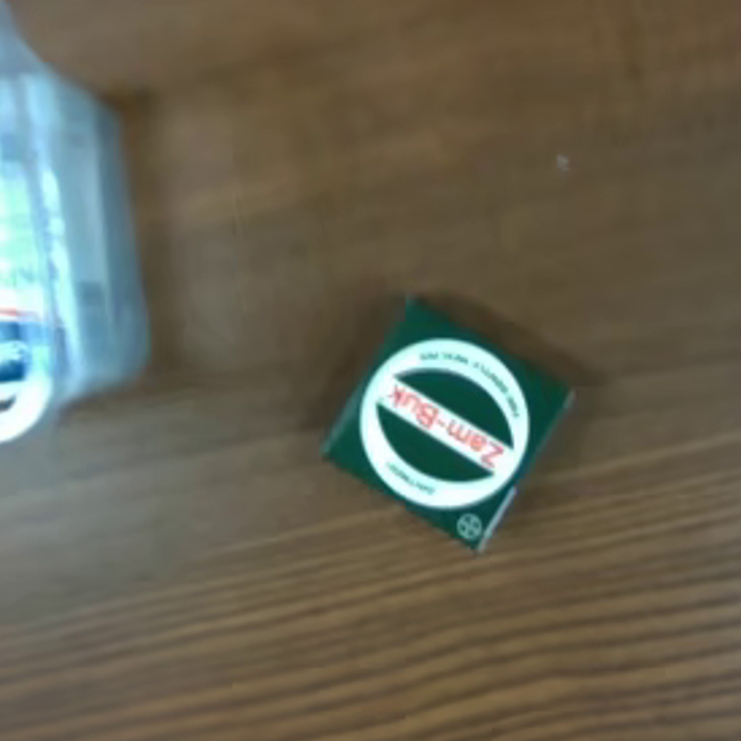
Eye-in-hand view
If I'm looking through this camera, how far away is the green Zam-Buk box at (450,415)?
Along the camera's viewing axis, the green Zam-Buk box at (450,415) is 292 mm out.
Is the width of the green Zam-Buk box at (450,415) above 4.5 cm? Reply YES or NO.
YES.
